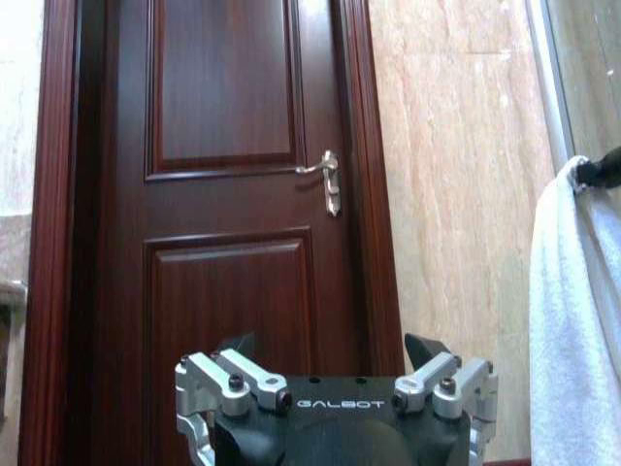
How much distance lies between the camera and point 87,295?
2.465ft

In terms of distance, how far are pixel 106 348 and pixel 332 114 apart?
2.538 ft

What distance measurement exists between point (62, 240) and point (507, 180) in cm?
111.8

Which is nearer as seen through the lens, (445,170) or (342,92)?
(445,170)

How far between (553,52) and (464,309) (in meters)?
0.62

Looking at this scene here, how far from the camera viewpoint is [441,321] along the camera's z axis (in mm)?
793

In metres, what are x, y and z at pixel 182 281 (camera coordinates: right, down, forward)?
(-0.354, 0.092, 0.831)

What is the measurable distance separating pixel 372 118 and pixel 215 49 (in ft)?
1.66

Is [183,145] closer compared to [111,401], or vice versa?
[111,401]

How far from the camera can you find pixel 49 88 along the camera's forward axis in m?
0.74

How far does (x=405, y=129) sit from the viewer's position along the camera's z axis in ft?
2.83

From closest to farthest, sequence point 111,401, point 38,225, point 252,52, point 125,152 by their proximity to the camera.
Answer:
point 38,225 → point 111,401 → point 125,152 → point 252,52

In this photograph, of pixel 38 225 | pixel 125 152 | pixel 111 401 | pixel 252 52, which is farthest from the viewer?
pixel 252 52

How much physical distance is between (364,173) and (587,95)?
2.219 feet

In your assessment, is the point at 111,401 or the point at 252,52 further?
the point at 252,52

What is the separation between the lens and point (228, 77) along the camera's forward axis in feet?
3.08

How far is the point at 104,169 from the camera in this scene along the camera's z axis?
0.84 m

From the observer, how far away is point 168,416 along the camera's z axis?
0.78 meters

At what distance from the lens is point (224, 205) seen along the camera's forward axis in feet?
2.87

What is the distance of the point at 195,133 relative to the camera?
898 mm

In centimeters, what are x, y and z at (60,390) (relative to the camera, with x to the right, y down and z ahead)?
(-53.7, 24.6, 64.9)

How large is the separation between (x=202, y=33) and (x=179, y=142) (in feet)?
0.91

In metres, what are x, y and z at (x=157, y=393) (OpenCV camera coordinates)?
(-0.402, 0.302, 0.787)
